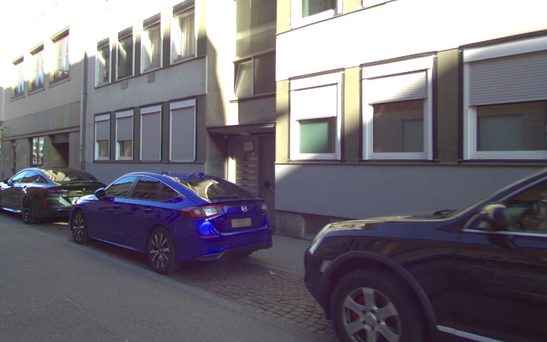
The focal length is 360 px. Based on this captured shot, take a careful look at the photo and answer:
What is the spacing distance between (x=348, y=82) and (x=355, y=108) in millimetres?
496

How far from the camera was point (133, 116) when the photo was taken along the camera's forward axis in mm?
11474

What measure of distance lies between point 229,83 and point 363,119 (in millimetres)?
4492

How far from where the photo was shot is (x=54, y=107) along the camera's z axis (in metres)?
15.9

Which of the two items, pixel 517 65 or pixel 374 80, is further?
pixel 374 80

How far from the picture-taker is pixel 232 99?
963 cm

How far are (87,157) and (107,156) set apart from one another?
1.71 m

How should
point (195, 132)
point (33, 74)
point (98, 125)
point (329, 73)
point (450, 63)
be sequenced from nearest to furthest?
1. point (450, 63)
2. point (329, 73)
3. point (195, 132)
4. point (98, 125)
5. point (33, 74)

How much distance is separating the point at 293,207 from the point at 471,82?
12.4 feet

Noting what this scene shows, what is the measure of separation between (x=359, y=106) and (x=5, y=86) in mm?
23144

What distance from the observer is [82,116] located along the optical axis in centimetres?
1373

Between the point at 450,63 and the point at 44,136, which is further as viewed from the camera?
the point at 44,136

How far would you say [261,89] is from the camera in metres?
10.7

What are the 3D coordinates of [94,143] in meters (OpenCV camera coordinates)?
(-6.61, -0.99, 13.14)

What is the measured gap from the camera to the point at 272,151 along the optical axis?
887 centimetres

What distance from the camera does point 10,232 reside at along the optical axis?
7717mm

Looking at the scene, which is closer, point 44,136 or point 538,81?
point 538,81

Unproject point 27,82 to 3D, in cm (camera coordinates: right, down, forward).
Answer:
(-1281, -448, 1831)

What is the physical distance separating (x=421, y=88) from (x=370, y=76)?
913mm

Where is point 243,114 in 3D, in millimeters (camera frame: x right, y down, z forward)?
(-777, -1424, 9341)

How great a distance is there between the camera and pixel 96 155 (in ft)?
43.3

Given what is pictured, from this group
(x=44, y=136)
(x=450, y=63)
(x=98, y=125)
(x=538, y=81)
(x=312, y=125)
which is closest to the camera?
(x=538, y=81)

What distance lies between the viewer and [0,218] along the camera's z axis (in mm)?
10086
